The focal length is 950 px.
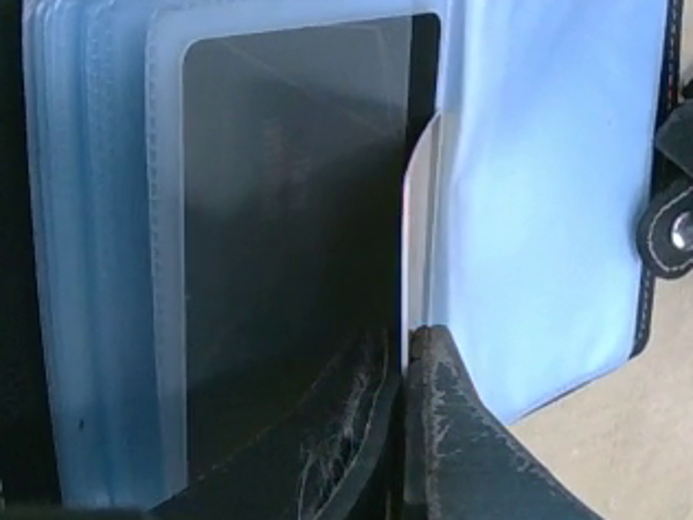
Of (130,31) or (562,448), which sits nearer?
(130,31)

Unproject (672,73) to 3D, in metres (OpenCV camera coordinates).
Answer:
(0.073, -0.041, 0.201)

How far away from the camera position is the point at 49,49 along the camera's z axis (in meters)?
0.12

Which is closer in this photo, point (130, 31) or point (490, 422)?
point (490, 422)

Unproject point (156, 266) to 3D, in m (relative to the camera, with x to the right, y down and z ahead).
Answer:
(-0.027, 0.001, 0.139)

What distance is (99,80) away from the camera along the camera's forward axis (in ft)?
0.41

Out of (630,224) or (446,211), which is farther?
(630,224)

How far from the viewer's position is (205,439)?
15.5 centimetres

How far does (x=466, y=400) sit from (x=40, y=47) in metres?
0.07

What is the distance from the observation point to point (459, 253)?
179 mm

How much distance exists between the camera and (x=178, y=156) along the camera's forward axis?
13.4 cm

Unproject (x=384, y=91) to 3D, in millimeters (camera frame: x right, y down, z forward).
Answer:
(7, -28, 154)

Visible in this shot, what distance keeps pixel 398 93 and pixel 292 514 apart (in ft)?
0.30

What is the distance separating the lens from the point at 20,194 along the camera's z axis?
4.87 inches

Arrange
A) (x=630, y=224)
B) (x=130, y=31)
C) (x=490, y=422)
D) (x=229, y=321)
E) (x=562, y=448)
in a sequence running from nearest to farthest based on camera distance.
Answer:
(x=490, y=422)
(x=130, y=31)
(x=229, y=321)
(x=630, y=224)
(x=562, y=448)

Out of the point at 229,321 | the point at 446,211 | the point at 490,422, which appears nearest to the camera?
the point at 490,422

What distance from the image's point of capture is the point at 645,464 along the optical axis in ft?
0.87

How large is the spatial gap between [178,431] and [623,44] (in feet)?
0.38

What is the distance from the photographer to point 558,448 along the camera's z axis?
233mm

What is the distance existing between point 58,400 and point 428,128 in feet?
0.24

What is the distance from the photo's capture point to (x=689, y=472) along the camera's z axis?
0.940ft

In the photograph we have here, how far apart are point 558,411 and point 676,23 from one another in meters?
0.10

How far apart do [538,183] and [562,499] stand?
0.11m
